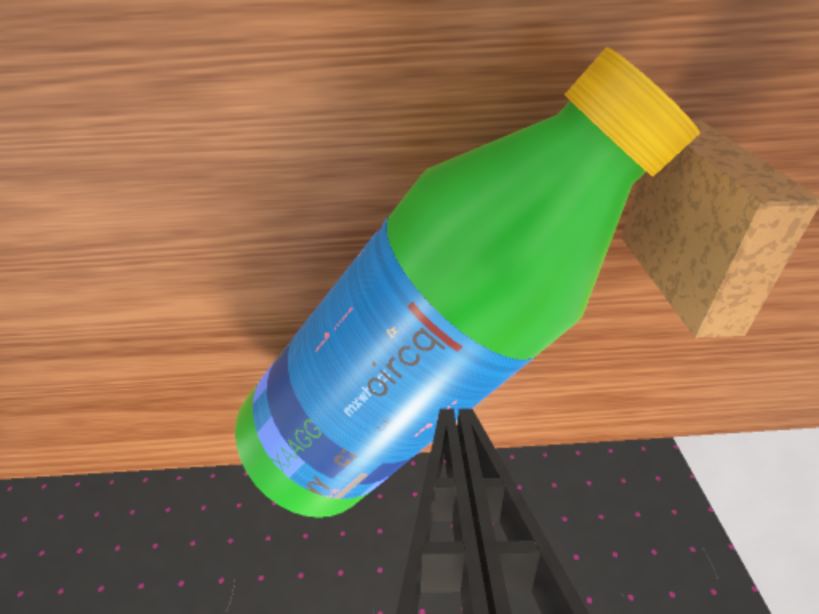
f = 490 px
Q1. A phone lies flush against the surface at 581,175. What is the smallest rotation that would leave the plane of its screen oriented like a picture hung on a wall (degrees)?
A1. About 54 degrees.

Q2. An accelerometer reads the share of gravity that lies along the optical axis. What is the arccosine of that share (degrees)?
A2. About 39 degrees.

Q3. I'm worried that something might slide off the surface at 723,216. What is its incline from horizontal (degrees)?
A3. About 90 degrees.

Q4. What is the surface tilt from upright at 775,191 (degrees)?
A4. About 0 degrees.

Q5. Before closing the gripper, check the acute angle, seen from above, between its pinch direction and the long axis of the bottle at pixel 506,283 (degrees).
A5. About 55 degrees.

